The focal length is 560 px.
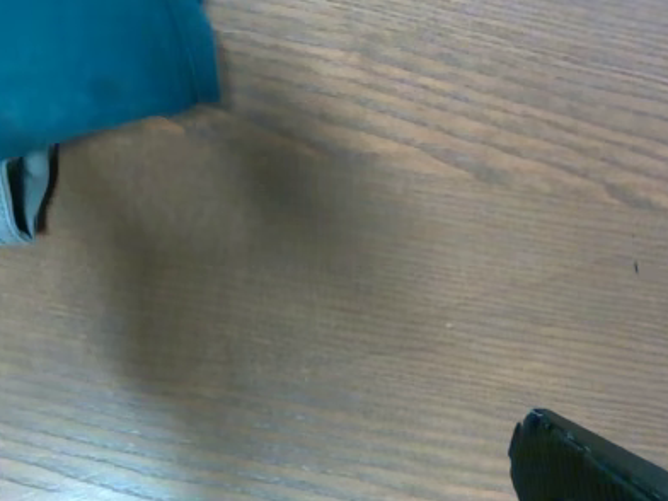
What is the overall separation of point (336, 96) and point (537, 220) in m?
0.131

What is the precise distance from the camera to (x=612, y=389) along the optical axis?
30.5cm

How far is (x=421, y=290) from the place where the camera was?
0.965 feet

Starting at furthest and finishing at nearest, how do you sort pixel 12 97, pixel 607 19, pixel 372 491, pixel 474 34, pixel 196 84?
1. pixel 607 19
2. pixel 474 34
3. pixel 372 491
4. pixel 196 84
5. pixel 12 97

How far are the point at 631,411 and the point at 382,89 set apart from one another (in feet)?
0.701

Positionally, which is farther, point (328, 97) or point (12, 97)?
point (328, 97)

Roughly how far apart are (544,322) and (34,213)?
26.3 centimetres

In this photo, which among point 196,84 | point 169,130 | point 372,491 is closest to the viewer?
point 196,84

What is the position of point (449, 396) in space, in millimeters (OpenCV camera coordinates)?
(55, 71, 282)

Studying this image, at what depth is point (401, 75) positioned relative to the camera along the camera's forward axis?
0.329m

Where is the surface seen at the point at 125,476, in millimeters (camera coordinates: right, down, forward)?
(-92, 100, 234)

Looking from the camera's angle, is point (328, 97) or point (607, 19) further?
point (607, 19)

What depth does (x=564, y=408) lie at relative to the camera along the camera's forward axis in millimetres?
296

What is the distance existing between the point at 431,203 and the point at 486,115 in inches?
2.68

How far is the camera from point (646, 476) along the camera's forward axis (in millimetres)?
77

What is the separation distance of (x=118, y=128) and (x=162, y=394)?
138 mm

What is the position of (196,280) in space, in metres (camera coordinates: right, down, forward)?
(-0.068, 0.015, 0.266)

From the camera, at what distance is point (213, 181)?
0.926 feet

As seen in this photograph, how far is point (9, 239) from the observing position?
0.230 m

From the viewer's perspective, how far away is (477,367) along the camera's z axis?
0.952 feet

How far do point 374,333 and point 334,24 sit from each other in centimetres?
18.1

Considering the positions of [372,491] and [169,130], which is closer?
[372,491]

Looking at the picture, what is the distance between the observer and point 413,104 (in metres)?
0.325
